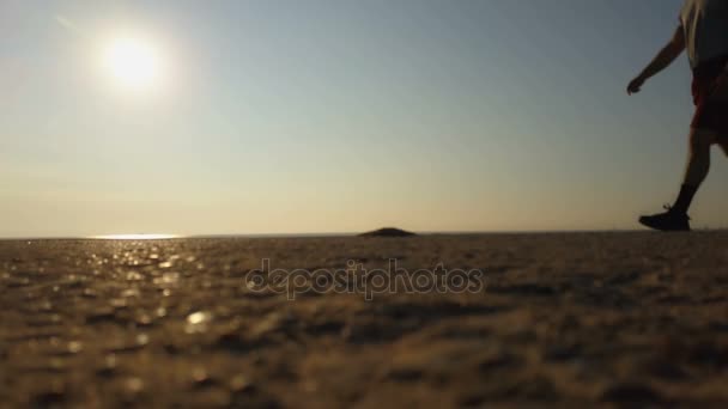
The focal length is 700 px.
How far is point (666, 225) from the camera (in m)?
4.46
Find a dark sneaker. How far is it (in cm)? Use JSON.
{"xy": [667, 221], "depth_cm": 444.2}
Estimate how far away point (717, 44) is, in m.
4.20
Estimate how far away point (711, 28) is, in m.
4.22
